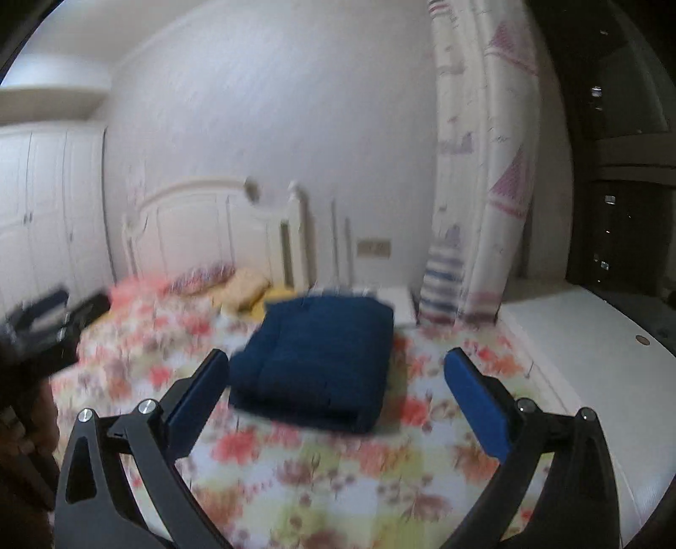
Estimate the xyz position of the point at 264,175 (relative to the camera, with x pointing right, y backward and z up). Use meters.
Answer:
(-0.410, -1.350, 0.573)

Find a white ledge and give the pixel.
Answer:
(592, 363)

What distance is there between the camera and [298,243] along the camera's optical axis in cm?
135.9

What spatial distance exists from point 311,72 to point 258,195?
783 mm

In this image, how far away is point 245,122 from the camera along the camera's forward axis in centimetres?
126.9

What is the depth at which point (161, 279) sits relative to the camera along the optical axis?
150.6cm

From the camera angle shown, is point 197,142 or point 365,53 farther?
point 197,142

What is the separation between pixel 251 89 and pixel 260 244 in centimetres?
96.2

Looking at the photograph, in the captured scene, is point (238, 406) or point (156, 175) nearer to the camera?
point (238, 406)

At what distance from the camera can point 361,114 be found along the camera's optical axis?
3.799 feet

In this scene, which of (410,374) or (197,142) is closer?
(410,374)

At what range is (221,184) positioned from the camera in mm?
1377

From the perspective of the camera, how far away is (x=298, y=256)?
1.386m

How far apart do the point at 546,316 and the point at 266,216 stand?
1.342 meters

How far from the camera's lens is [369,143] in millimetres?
1202

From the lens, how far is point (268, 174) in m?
1.345

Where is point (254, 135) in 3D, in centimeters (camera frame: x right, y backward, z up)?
(-47.7, -128.8, 81.9)

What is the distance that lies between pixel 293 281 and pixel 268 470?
48.02 inches
